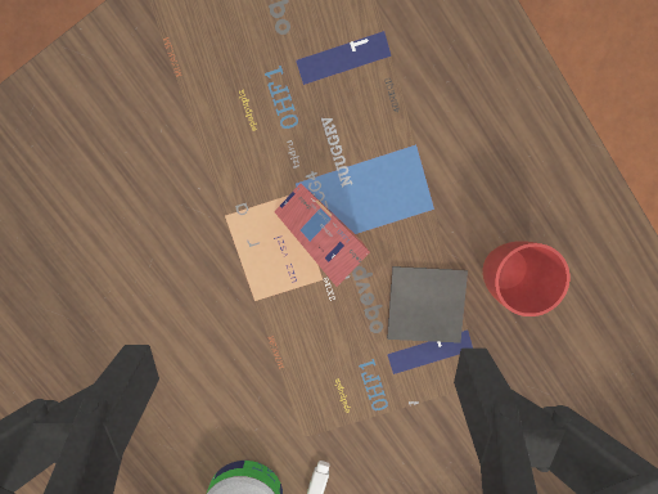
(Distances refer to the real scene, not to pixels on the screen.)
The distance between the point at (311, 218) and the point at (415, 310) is 6.0 in.
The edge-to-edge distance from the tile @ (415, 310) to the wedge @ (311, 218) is 1.8 in.
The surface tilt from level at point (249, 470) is 90°.
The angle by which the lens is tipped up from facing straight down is 8°.
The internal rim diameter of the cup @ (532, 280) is 2.5 in.
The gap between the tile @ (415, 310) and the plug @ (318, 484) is 6.3 in.
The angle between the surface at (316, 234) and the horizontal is 46°.
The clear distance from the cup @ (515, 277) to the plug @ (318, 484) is 10.3 in.
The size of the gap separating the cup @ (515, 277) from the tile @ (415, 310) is 0.6 in.
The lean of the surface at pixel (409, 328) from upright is 90°.
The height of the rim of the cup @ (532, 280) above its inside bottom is 2.2 in.
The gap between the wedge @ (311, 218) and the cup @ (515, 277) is 4.9 in.
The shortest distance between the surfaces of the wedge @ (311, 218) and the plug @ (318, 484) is 8.8 in.
